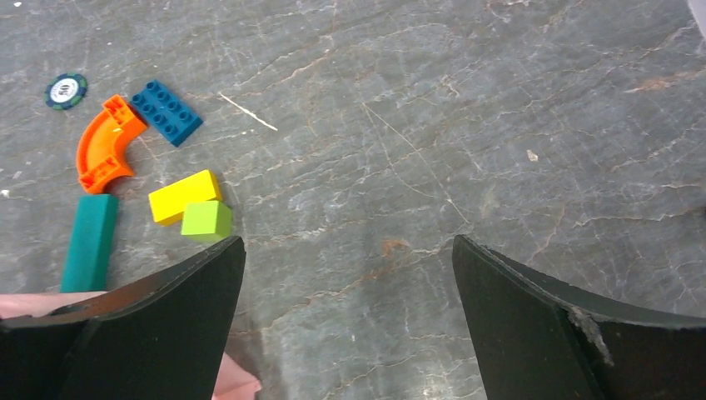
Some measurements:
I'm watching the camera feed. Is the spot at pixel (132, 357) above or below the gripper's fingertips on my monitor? below
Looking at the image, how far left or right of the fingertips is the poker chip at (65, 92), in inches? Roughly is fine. left: 10 inches
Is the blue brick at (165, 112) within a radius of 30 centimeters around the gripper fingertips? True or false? true
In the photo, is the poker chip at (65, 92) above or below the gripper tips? above
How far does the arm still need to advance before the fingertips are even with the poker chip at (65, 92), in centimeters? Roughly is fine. 21 centimeters
